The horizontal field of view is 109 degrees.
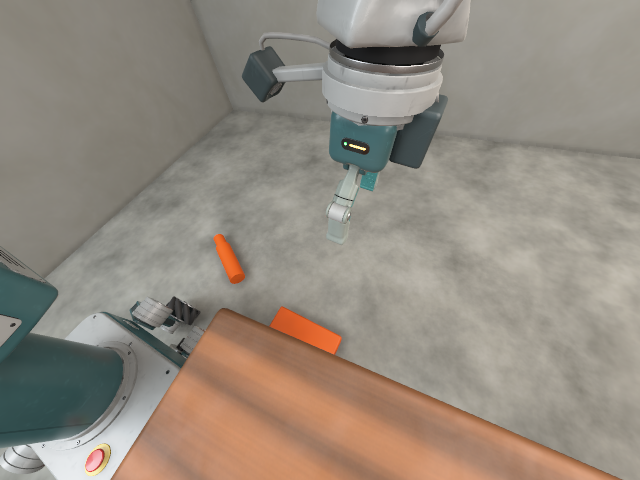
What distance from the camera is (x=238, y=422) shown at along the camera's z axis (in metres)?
0.191

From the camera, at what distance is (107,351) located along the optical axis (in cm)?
52.6

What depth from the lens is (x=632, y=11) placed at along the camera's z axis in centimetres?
99.0

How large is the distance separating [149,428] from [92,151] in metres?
1.792

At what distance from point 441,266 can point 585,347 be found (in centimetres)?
55.7

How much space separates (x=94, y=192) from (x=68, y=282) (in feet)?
1.789

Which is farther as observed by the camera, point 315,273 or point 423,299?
point 315,273

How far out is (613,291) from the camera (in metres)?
0.966

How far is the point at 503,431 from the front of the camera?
0.174 metres

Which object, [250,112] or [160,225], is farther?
[250,112]

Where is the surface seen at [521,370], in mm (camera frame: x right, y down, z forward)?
(745, 482, 844)

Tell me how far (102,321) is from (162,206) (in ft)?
3.700

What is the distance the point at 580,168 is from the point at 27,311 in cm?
228.1

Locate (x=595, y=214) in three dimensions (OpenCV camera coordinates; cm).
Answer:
(142.8, -13.2, 118.4)

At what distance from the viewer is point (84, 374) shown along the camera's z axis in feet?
1.456

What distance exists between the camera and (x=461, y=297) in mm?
1013

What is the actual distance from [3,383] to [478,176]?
1.905m

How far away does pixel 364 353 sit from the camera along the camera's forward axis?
36.43 inches

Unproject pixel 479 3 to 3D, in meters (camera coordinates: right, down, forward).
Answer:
(0.792, -1.174, 1.133)

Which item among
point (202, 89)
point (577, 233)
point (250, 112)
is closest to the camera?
point (577, 233)

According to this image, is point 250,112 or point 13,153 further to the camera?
point 250,112

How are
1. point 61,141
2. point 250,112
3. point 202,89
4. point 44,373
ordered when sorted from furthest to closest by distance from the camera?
point 250,112, point 202,89, point 61,141, point 44,373

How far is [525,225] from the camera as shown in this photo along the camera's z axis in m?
1.187
